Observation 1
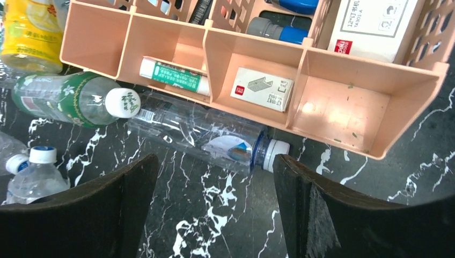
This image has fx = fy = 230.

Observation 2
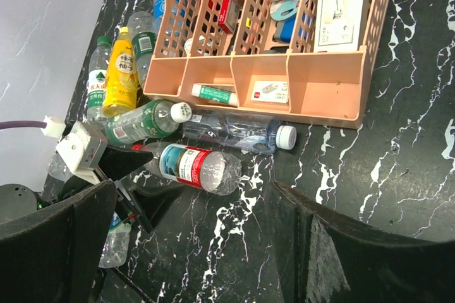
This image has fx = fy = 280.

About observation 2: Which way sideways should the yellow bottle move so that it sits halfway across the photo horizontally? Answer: Right
